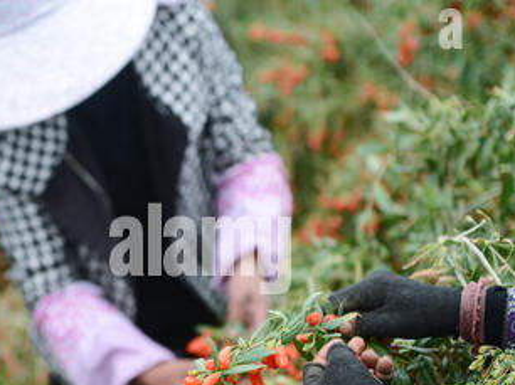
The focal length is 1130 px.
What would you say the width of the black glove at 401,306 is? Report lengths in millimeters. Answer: 84 mm, roughly.
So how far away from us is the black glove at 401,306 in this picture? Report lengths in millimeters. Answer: The black glove at 401,306 sits about 1597 mm away.
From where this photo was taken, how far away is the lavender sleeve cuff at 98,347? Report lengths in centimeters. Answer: The camera is 201.0 cm from the lavender sleeve cuff at 98,347.
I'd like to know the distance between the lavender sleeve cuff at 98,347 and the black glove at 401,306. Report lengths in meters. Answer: 0.628 m or so.
